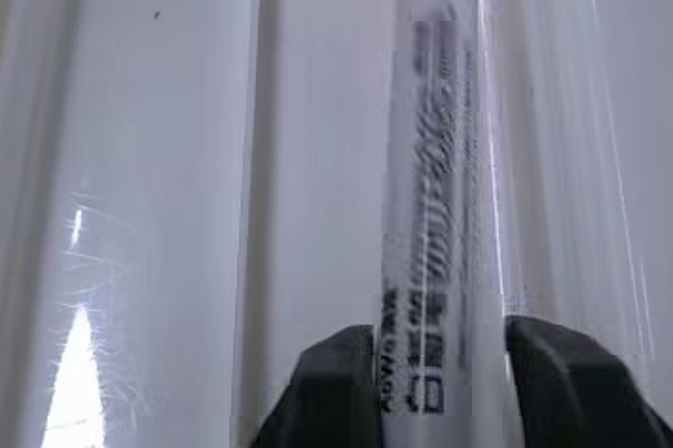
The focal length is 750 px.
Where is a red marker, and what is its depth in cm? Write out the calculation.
Location: (429, 198)
Endpoints: (382, 320), (469, 321)
Size in the image = √((469 - 382)² + (321 - 320)²) = 87 px
Physical size ≈ 1.2 cm
Depth = focal length · physical size / size in the image = 750 · 1.2 / 87 = 10.3 cm
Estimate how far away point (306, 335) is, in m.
0.12
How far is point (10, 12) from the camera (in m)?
0.13
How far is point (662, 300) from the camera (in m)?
0.12
